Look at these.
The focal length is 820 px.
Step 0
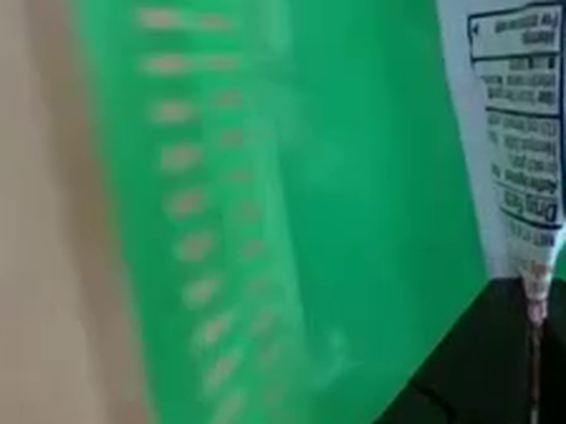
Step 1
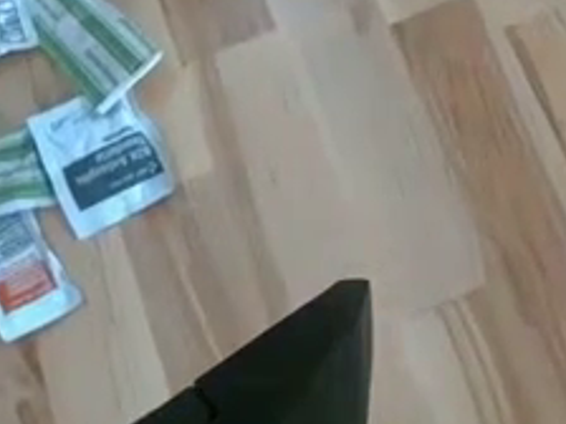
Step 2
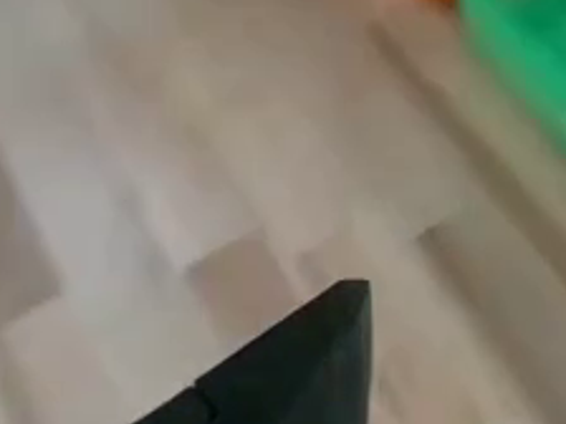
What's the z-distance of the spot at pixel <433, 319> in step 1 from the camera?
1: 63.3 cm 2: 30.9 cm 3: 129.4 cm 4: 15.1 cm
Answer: 2: 30.9 cm
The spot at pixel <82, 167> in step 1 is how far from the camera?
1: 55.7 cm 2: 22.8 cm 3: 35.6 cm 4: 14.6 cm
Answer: 3: 35.6 cm
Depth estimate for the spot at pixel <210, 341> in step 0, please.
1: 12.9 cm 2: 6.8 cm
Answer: 1: 12.9 cm
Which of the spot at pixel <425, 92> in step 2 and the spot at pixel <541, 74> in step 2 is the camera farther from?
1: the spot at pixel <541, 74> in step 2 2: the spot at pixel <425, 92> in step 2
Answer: 2: the spot at pixel <425, 92> in step 2
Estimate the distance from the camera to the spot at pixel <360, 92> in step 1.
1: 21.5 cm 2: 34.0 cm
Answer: 2: 34.0 cm
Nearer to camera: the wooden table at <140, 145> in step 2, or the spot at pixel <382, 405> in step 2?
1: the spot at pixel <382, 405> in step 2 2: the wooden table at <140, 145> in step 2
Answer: 1: the spot at pixel <382, 405> in step 2
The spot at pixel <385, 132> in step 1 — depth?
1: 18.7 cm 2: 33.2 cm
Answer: 2: 33.2 cm
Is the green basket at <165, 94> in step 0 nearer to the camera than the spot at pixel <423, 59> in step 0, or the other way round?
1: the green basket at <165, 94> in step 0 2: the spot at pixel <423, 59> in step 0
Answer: 1: the green basket at <165, 94> in step 0
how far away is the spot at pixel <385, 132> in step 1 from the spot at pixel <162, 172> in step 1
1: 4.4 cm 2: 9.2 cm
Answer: 2: 9.2 cm
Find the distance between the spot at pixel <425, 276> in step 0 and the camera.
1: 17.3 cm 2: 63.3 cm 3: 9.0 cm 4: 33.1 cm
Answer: 1: 17.3 cm
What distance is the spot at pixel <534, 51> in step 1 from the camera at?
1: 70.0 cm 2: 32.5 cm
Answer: 2: 32.5 cm
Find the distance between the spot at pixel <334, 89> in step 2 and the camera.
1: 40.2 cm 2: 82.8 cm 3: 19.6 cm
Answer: 1: 40.2 cm
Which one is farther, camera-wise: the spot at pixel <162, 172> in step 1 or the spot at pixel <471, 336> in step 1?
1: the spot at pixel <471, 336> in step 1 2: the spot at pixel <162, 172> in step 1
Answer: 2: the spot at pixel <162, 172> in step 1
